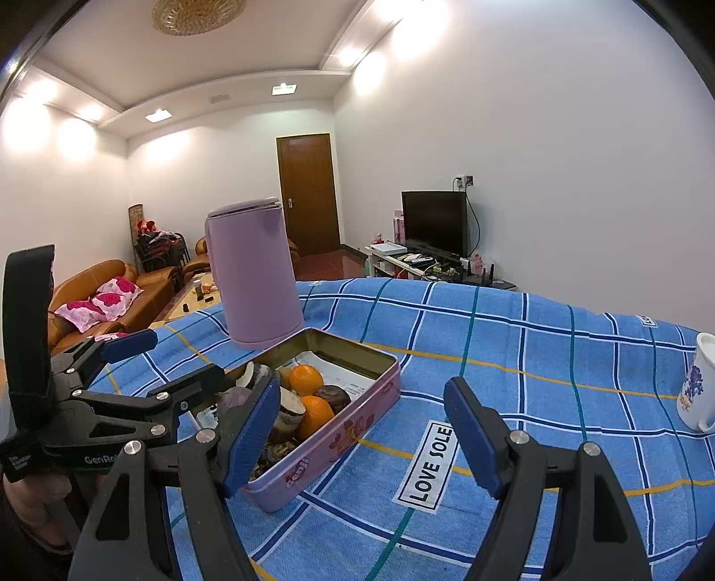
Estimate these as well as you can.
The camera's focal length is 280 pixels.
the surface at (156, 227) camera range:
3.18 m
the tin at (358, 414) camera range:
0.24 m
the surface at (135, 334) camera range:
0.17 m
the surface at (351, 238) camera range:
4.11 m
